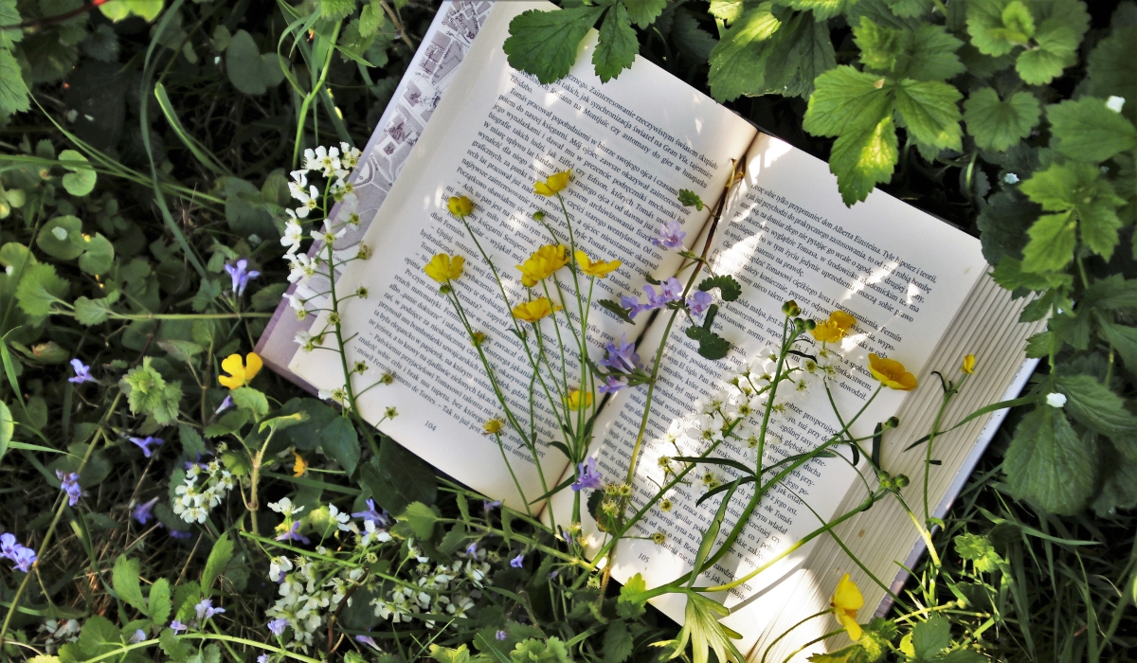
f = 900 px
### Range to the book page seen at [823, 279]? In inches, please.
about 16.2 inches

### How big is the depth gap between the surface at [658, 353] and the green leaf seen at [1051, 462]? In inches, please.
about 2.7 inches

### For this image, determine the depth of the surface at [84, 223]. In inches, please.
about 19.1 inches

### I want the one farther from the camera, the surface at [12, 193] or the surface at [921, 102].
the surface at [12, 193]

